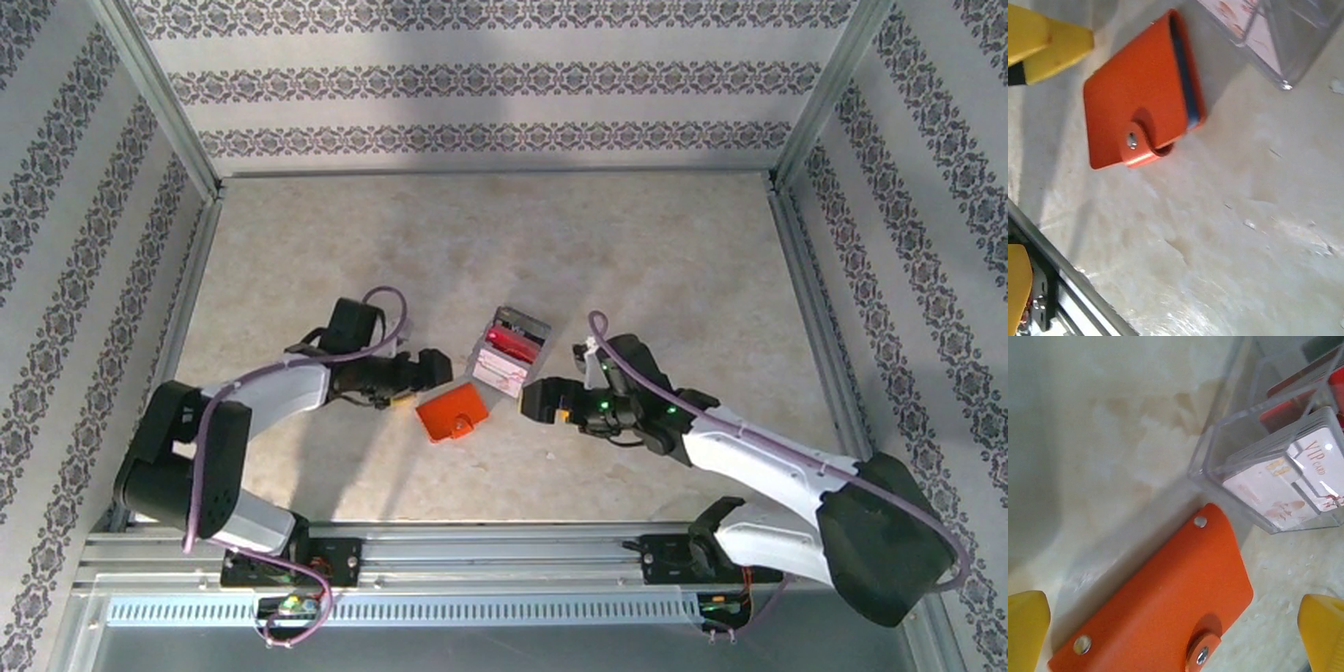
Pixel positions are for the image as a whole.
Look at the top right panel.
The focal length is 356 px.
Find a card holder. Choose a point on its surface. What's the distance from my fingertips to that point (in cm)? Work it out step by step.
Where the fingertips would meet: at (1204, 263), depth ≈ 9.3 cm
Card holder: at (1139, 103), depth ≈ 21.8 cm
Forward = object depth - fingertip depth = 21.8 - 9.3 = 12.5 cm
Right of the fingertips ≈ -3.9 cm
Down from the fingertips ≈ -5.1 cm
Distance = √(forward² + right² + down²) = √(12.5² + (-3.9)² + (-5.1)²) = 14.1 cm
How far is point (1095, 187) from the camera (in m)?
0.29
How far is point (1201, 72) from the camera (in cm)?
20.2
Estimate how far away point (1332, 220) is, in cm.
14.9
